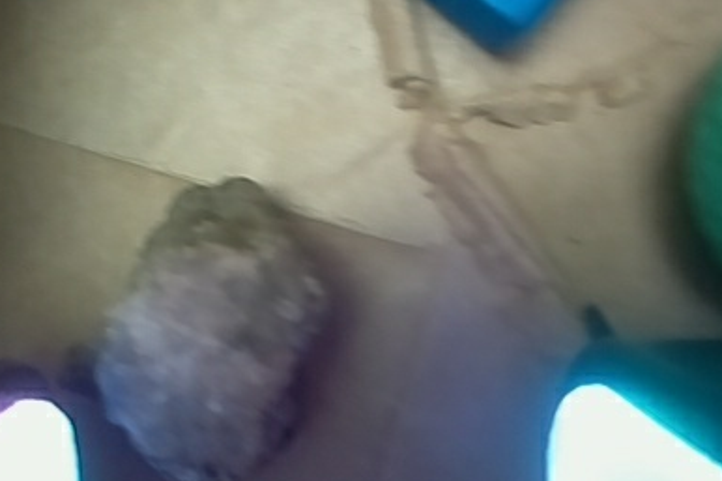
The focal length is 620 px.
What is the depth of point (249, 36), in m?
0.092
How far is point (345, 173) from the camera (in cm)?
9.0
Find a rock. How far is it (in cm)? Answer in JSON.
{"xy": [214, 326], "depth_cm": 6.8}
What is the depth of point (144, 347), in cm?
6.9
